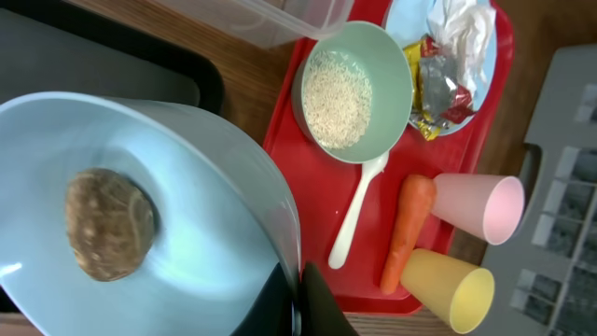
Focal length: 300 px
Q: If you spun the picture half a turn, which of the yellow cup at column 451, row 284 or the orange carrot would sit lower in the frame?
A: The orange carrot.
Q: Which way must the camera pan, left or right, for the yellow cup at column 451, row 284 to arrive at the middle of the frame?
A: Right.
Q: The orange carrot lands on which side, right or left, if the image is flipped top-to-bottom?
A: Right.
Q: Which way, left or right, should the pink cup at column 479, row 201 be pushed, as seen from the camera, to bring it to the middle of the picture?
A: Left.
